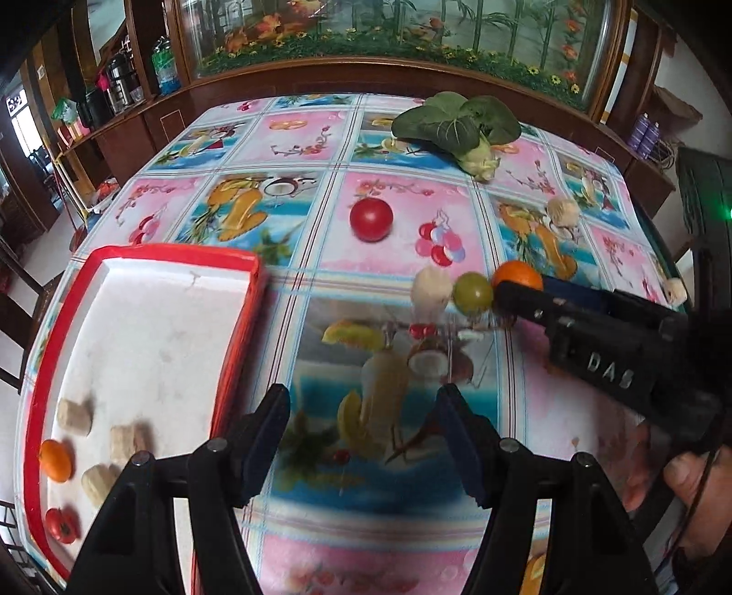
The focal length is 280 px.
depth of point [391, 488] 4.9 inches
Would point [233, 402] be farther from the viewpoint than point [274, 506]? Yep
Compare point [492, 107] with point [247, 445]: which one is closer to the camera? Point [247, 445]
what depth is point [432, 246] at 7.9 inches
